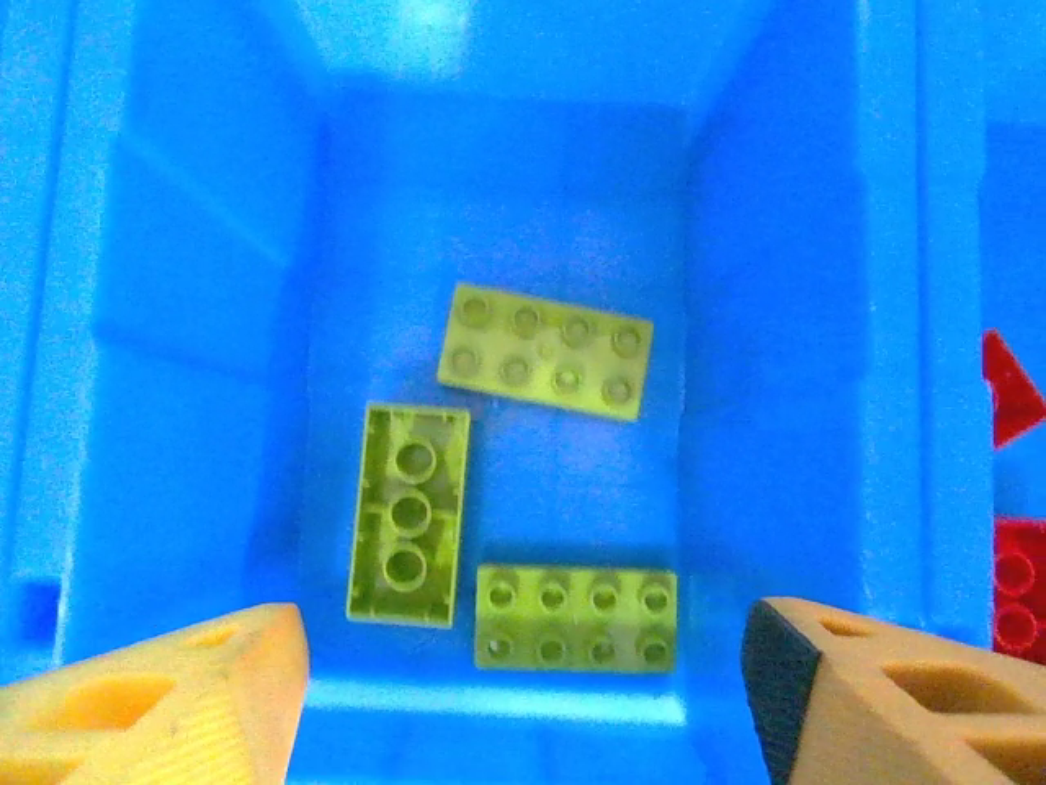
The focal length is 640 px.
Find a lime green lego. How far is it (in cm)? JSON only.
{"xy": [517, 347], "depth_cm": 20.3}
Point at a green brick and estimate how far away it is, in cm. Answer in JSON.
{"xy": [543, 617], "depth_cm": 20.2}
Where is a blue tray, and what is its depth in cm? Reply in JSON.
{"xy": [259, 195], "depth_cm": 17.8}
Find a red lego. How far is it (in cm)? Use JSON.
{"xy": [1019, 401], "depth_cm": 19.7}
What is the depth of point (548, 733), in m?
0.192
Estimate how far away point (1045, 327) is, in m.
0.224
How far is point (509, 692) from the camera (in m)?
0.211
